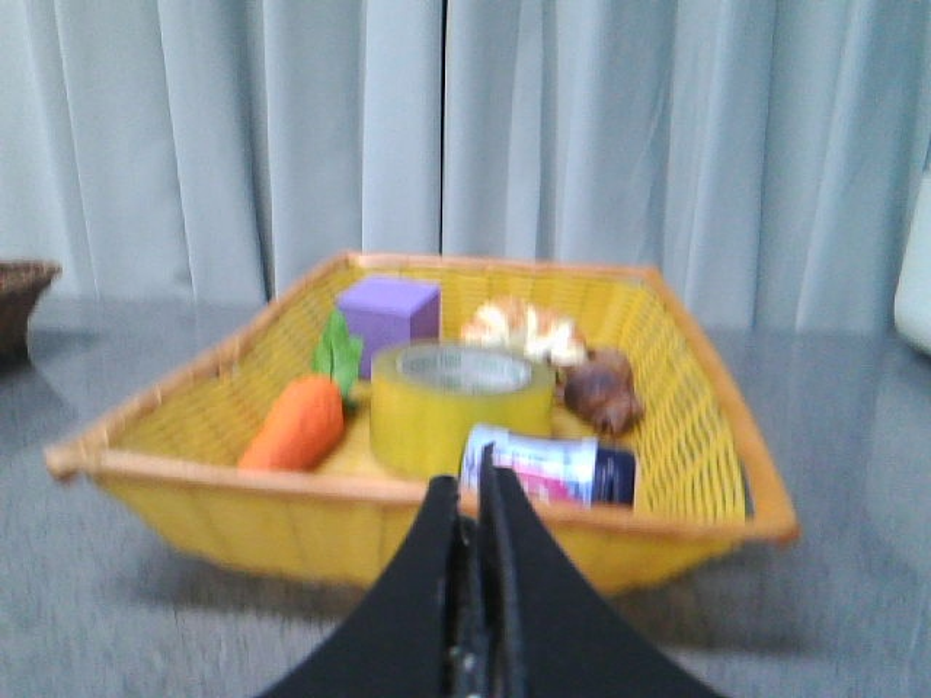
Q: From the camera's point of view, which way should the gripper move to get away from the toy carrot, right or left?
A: Right
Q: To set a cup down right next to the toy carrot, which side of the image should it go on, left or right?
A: Left
